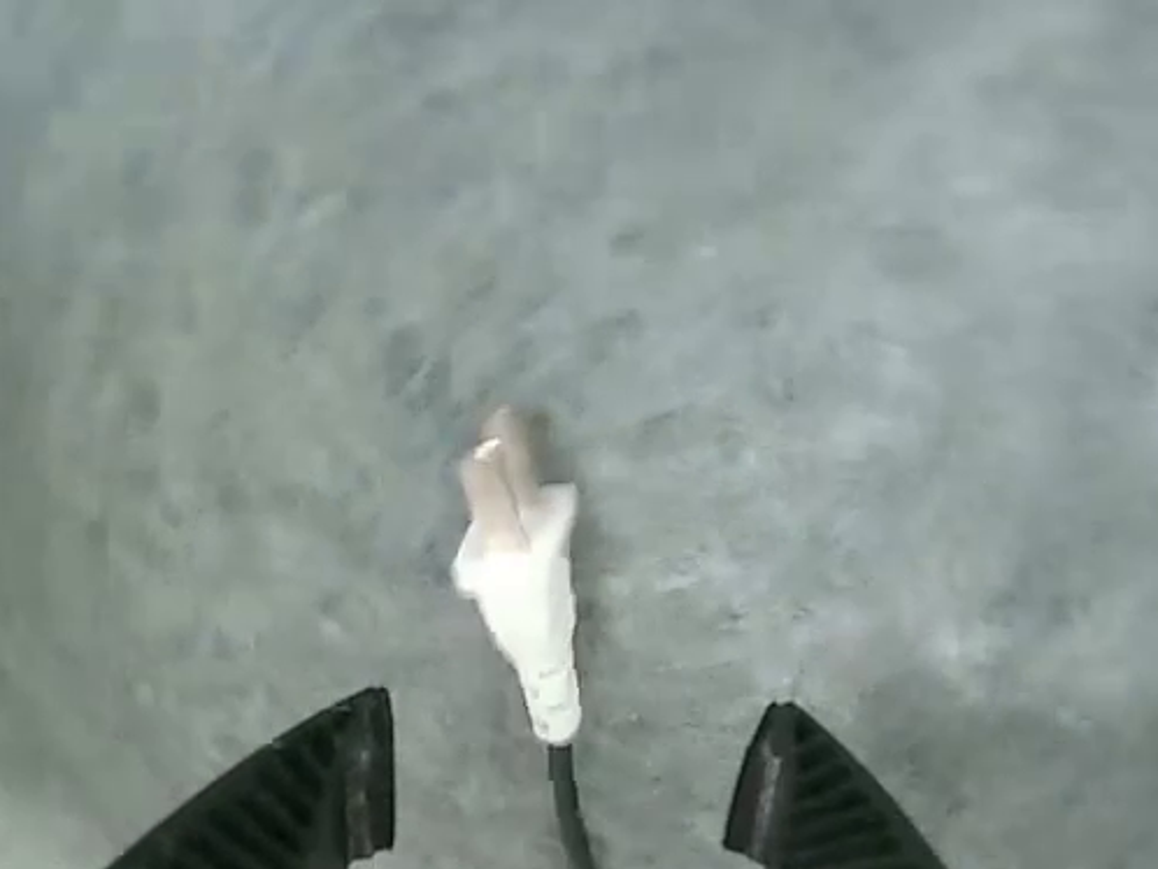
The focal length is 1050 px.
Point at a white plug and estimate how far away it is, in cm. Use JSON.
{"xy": [512, 568], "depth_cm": 15.7}
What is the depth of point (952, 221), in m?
0.135
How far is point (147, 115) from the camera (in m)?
0.149
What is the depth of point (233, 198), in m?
0.151
